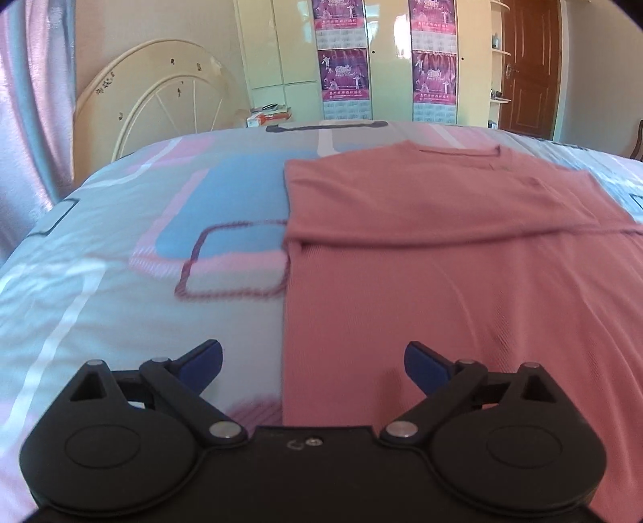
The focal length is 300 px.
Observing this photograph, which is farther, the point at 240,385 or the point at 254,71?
the point at 254,71

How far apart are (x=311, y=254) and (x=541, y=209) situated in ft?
0.87

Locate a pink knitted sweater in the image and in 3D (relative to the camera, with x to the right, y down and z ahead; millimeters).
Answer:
(461,250), at (120, -20, 226)

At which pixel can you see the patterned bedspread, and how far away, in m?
(120, 257), 0.268 m

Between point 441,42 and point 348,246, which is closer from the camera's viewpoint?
point 348,246

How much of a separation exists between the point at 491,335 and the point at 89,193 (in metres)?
0.59

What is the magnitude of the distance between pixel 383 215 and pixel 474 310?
12.9 cm

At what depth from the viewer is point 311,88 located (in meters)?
2.04

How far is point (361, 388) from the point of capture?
152 millimetres

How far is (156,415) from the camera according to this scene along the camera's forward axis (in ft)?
0.20

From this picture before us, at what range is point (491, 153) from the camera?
39.8 cm

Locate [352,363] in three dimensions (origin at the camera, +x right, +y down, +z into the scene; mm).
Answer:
(21, 51, 164)

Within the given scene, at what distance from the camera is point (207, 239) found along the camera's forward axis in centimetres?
27.7

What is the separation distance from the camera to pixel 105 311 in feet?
0.70

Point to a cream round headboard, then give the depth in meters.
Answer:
[157, 105], 0.922 meters

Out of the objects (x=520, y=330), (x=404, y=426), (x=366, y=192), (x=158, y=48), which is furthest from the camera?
(x=158, y=48)

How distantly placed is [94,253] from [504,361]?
40.1 cm

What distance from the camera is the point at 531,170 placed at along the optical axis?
0.35 metres

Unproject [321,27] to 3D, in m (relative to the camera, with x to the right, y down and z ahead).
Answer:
(0.041, -1.858, 1.691)

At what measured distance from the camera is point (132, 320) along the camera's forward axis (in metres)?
0.20
